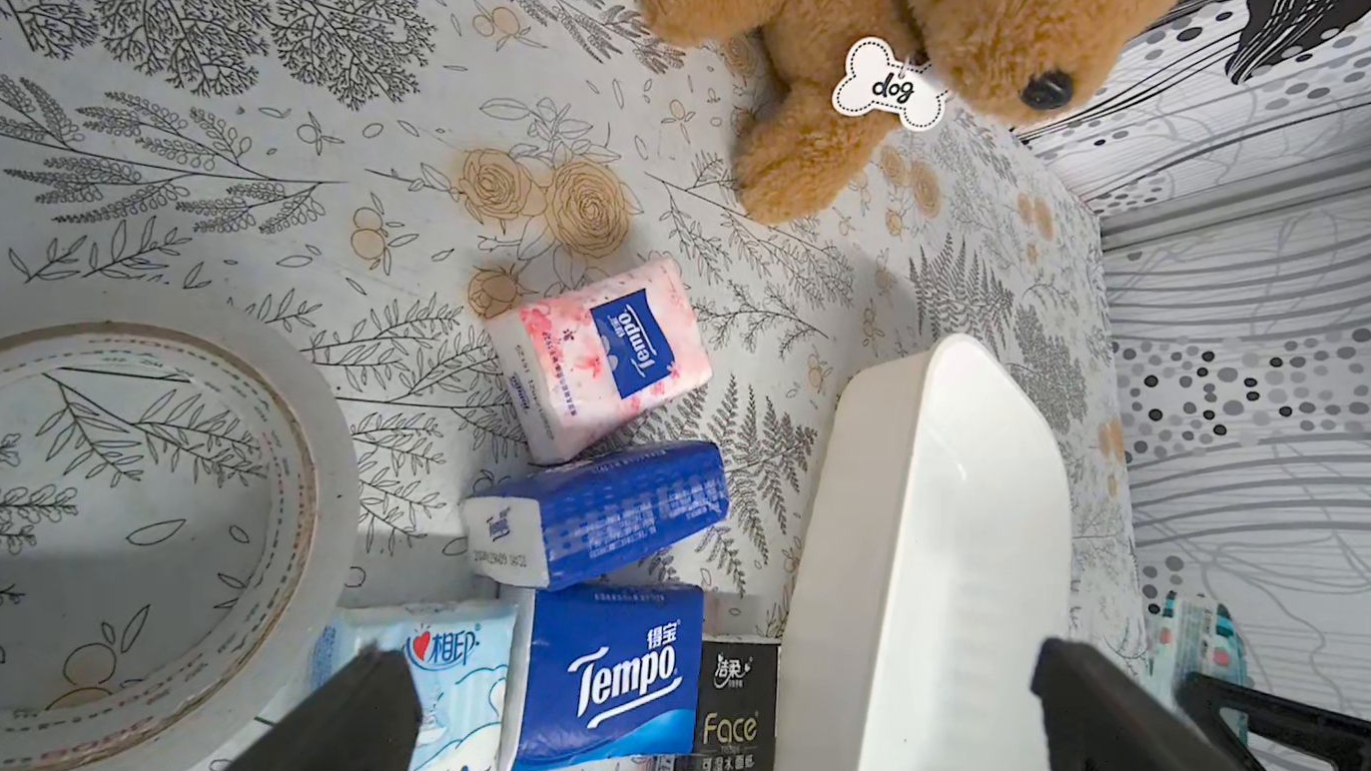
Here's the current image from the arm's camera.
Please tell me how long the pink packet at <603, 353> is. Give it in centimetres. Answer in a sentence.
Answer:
The span of the pink packet at <603, 353> along its longest direction is 7.6 centimetres.
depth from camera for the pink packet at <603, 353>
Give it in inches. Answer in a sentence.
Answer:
The distance from the camera to the pink packet at <603, 353> is 9.5 inches.
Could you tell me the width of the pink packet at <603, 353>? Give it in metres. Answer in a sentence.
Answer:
The pink packet at <603, 353> measures 0.047 metres across.
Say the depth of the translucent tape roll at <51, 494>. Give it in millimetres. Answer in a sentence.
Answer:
Seen from the camera, the translucent tape roll at <51, 494> lies at a depth of 162 millimetres.
